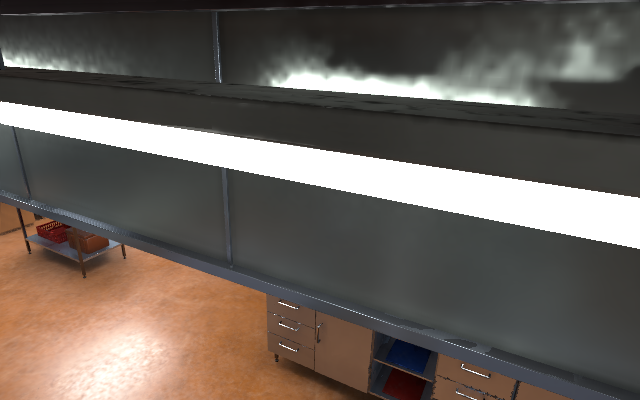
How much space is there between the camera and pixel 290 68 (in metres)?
0.813

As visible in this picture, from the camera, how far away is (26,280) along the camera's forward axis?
4922 millimetres

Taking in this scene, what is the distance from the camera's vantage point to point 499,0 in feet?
1.922

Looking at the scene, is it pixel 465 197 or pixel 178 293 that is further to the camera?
pixel 178 293

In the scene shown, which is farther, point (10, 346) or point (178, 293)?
point (178, 293)

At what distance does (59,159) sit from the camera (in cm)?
130.8

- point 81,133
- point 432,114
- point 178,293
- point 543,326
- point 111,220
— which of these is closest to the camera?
point 432,114

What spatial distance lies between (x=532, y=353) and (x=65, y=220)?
1435mm

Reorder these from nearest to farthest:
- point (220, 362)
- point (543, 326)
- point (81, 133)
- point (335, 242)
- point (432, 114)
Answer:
1. point (432, 114)
2. point (81, 133)
3. point (543, 326)
4. point (335, 242)
5. point (220, 362)

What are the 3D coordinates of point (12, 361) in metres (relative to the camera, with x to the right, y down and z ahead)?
(-2.872, 1.509, 3.665)

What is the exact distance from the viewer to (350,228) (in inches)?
34.00

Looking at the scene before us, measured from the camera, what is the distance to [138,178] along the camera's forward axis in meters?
1.148

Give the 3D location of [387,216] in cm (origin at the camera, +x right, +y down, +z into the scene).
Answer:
(14.0, 3.4, 81.3)

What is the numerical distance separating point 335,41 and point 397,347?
298.5 cm

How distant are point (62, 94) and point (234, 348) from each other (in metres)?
3.793

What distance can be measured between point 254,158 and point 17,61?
1290 millimetres

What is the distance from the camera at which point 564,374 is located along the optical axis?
730mm

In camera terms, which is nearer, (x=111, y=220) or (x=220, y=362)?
(x=111, y=220)

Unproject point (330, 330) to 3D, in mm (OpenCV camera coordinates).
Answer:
(86, 1067, 3208)

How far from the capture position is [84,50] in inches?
42.83

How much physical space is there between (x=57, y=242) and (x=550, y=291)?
20.038 ft

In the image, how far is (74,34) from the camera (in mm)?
1087

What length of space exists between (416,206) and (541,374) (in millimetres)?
386
